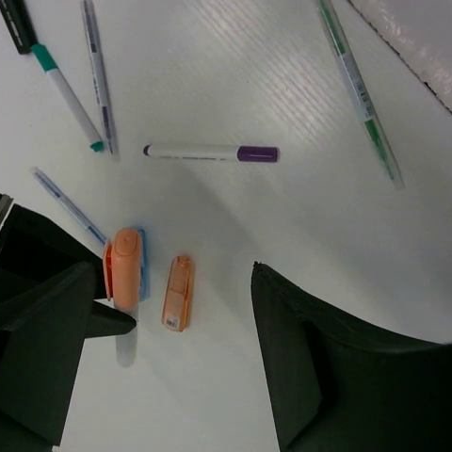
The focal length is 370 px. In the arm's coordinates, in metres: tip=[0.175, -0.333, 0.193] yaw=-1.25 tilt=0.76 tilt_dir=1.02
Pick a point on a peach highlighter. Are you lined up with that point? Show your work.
Peach highlighter: pixel (125, 268)
Spot straight below the gripper: (293, 188)
Error right in the image ≈ -0.036 m
Error up in the image ≈ -0.012 m
Image right, in the arm's axes = (cos(yaw), sin(yaw)) = (cos(-1.25), sin(-1.25)) = (0.315, -0.949)
Image up, in the arm's axes = (-sin(yaw), cos(yaw)) = (0.949, 0.315)
Move = error right × image right + error up × image up = -0.036 × (0.315, -0.949) + (-0.012) × (0.949, 0.315) = (-0.023, 0.030) m
New position = tip + move = (0.175, -0.333) + (-0.023, 0.030) = (0.152, -0.303) m
Distance to move = √((-0.023)² + 0.030²) = 0.038 m
Lined up (within 0.02 m)? 0.038 ≥ 0.02, so no
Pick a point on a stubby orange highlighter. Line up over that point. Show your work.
Stubby orange highlighter: pixel (177, 294)
Spot straight below the gripper: (293, 188)
Error right in the image ≈ -0.103 m
Error up in the image ≈ -0.116 m
Image right, in the arm's axes = (cos(yaw), sin(yaw)) = (cos(-1.25), sin(-1.25)) = (0.315, -0.949)
Image up, in the arm's axes = (-sin(yaw), cos(yaw)) = (0.949, 0.315)
Move = error right × image right + error up × image up = -0.103 × (0.315, -0.949) + (-0.116) × (0.949, 0.315) = (-0.143, 0.061) m
New position = tip + move = (0.175, -0.333) + (-0.143, 0.061) = (0.032, -0.272) m
Distance to move = √((-0.143)² + 0.061²) = 0.155 m
Lined up before the move (within 0.02 m)? 0.155 ≥ 0.02, so no
